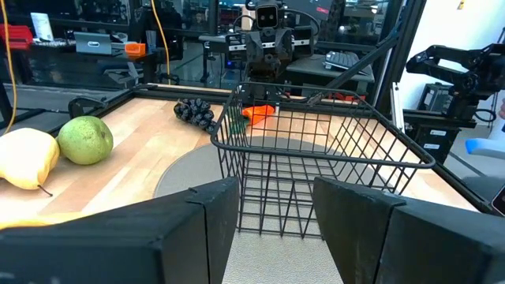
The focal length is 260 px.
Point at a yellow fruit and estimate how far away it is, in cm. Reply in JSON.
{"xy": [28, 146], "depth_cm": 36.1}
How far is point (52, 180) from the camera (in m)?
0.403
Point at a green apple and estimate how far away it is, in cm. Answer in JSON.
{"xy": [84, 139], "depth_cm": 40.4}
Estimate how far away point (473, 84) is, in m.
0.724
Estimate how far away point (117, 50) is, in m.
2.778
